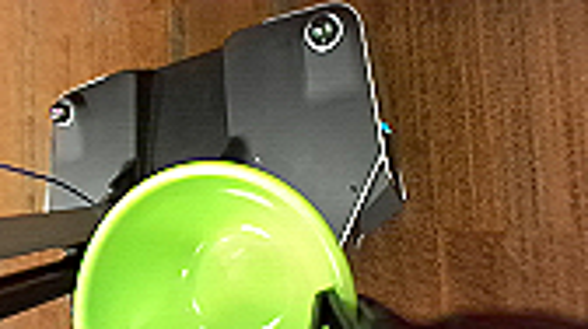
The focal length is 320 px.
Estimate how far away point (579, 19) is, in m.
0.599
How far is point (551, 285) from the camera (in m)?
0.601
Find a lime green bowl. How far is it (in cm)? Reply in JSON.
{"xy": [215, 253], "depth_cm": 17.3}
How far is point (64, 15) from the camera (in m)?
1.036
